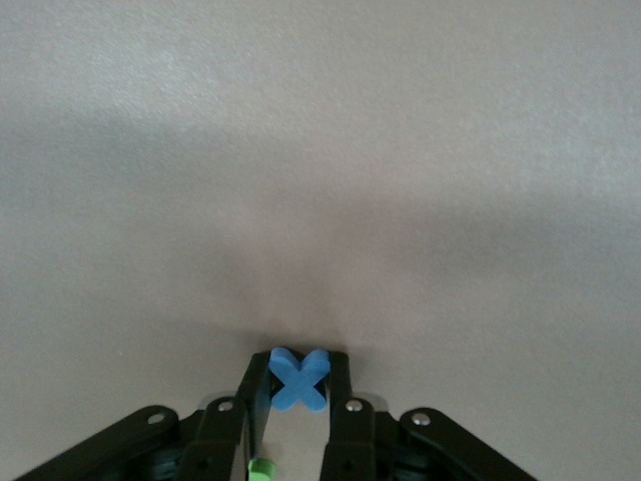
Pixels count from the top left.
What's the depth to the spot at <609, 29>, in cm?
12.4 cm
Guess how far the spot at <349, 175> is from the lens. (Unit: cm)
14.0 cm
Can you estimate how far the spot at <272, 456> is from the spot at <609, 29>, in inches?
8.0 in
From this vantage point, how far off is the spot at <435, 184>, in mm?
139 mm
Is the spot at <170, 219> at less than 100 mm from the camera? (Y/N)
N
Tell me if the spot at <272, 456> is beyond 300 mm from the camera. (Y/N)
N
